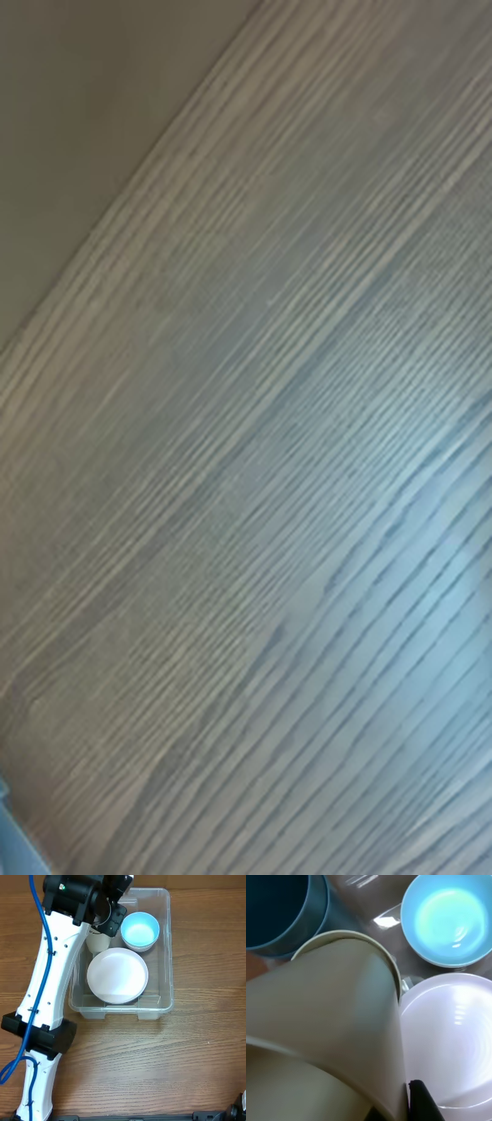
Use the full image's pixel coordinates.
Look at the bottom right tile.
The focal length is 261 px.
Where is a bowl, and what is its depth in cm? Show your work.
Location: (454, 912)
Edges: (417, 876), (491, 950)
Size in pixels = √((491 - 417)² + (950 - 876)²) = 105 px
Real size ≈ 12.1 cm
Distance = focal length · real size / size in pixels = 261 · 12.1 / 105 = 30.1 cm
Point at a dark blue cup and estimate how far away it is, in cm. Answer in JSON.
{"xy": [251, 896], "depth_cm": 21.3}
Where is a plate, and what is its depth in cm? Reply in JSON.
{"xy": [465, 1045], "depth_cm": 33.2}
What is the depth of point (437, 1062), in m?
0.335
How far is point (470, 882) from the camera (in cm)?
30.9
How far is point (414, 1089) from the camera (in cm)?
8.3
